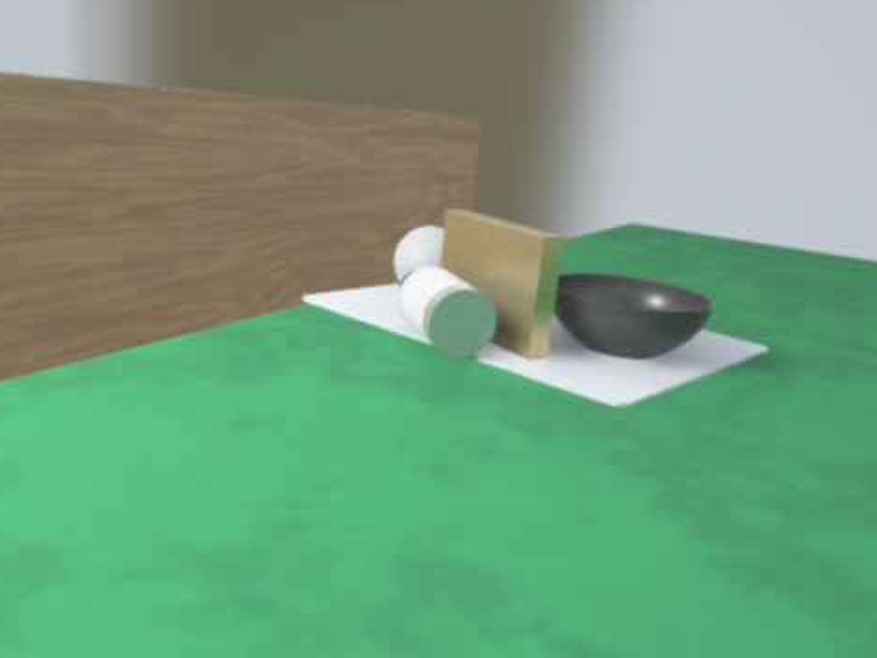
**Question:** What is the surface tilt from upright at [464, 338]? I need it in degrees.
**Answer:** 0

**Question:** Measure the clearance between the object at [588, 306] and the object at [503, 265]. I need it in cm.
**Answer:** 1.9

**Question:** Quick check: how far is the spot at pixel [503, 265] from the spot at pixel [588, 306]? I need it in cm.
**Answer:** 7.2

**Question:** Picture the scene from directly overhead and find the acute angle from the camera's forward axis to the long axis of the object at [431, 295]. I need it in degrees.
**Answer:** 20

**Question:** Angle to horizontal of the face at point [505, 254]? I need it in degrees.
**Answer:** 90

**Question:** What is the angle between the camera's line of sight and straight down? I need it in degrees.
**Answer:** 75

